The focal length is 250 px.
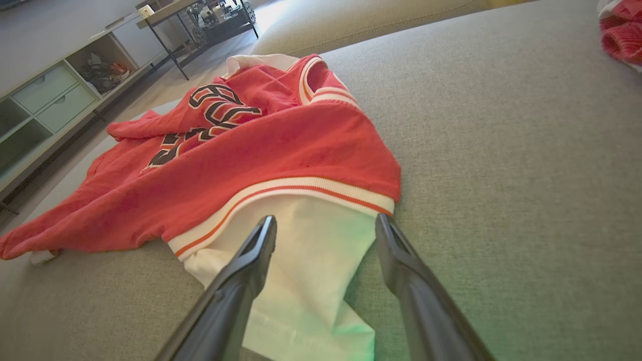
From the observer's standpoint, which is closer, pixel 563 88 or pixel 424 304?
pixel 424 304

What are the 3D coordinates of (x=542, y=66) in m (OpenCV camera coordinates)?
(0.175, -0.091, 0.192)

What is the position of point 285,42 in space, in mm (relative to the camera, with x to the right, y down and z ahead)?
(-87, -331, 595)

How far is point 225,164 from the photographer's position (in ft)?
0.612

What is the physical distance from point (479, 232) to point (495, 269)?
19 mm

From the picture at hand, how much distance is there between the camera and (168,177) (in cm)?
19.4

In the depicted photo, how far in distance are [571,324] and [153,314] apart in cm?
23.7

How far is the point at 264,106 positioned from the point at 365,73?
11.4cm

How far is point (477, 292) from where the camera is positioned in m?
0.117

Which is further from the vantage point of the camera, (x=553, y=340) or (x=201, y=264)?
(x=201, y=264)

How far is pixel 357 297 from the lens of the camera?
134 millimetres

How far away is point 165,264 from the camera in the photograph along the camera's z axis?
19.1cm

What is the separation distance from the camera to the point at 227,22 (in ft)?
8.057

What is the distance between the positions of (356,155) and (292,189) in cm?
4.7

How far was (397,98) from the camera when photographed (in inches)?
8.69

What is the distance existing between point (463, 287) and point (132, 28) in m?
3.005

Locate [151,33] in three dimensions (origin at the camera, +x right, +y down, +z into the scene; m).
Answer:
(-1.609, -1.392, 2.292)

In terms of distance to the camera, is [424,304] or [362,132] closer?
[424,304]

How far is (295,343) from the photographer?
0.124 metres

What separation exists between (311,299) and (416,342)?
0.231ft

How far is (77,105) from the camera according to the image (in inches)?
70.19

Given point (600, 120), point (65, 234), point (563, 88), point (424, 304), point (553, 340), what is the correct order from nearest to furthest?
1. point (424, 304)
2. point (553, 340)
3. point (600, 120)
4. point (563, 88)
5. point (65, 234)

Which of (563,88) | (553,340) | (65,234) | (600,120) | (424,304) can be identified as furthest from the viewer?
(65,234)
